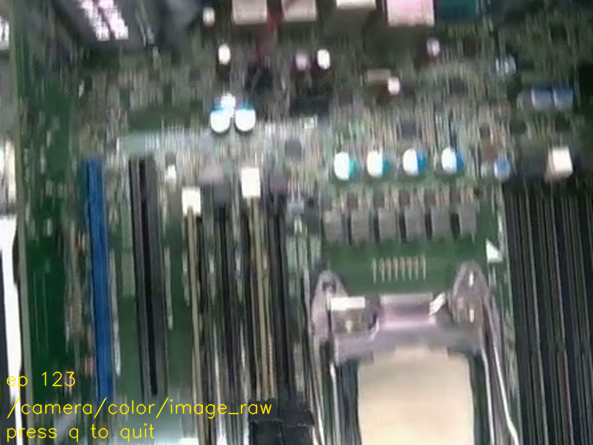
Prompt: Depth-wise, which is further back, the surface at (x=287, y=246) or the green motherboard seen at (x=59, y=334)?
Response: The surface at (x=287, y=246)

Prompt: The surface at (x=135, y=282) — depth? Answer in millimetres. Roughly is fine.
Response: ~194 millimetres

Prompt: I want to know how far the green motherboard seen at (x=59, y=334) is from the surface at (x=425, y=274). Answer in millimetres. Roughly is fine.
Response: ~134 millimetres

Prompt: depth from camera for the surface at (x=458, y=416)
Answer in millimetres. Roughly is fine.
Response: ~204 millimetres

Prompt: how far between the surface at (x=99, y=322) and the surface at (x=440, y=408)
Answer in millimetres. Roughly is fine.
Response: ~130 millimetres

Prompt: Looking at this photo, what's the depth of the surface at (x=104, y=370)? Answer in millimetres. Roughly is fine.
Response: ~187 millimetres

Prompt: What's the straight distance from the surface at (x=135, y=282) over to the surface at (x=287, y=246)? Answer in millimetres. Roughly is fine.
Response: ~59 millimetres

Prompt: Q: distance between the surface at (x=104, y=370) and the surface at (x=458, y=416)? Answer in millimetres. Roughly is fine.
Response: ~132 millimetres

